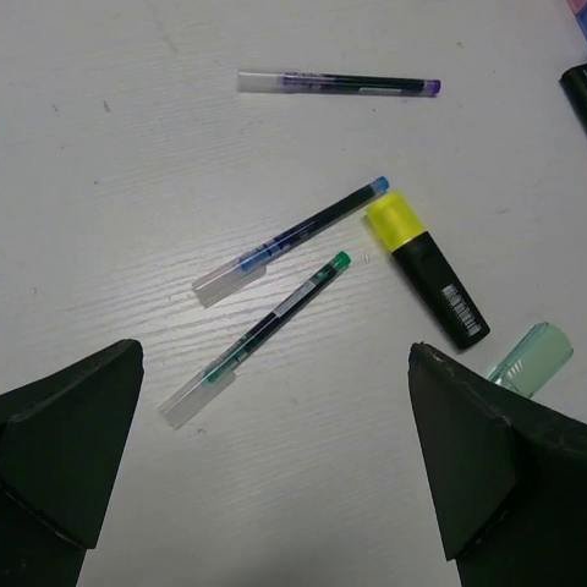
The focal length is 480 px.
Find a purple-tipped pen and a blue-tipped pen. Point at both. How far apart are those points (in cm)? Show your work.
Purple-tipped pen: pixel (336, 83), depth ≈ 32.6 cm
Blue-tipped pen: pixel (294, 239), depth ≈ 29.4 cm
Gap across the image ≈ 11.4 cm
Depth gap = 32.6 - 29.4 = 3.2 cm
Straight-line distance = sqrt(gap across the image^2 + depth gap^2) = sqrt(11.4^2 + 3.2^2) = 11.8 cm
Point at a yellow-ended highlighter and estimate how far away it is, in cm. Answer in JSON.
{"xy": [428, 269], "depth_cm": 29.0}
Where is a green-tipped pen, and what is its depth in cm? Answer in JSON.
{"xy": [257, 336], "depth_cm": 27.7}
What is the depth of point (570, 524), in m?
0.06
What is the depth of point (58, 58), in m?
0.31
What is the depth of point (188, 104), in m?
0.31
